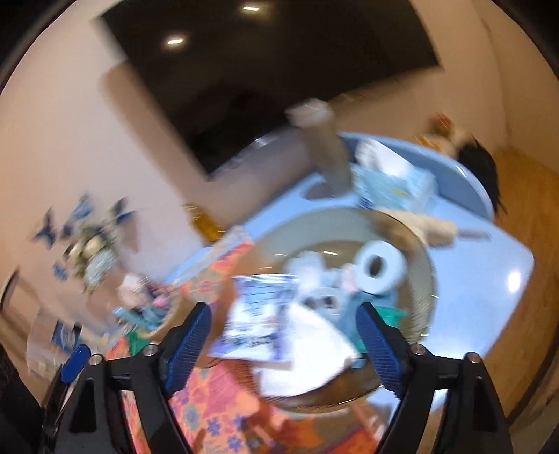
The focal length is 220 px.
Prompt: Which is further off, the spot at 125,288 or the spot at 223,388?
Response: The spot at 125,288.

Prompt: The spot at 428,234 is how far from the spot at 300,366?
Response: 24.0 centimeters.

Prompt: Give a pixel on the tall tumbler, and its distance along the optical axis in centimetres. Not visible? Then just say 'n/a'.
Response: 324,153, 37.7 centimeters

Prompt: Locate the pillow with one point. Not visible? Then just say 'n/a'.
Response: n/a

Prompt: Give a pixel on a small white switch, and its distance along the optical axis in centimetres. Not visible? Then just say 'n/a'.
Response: n/a

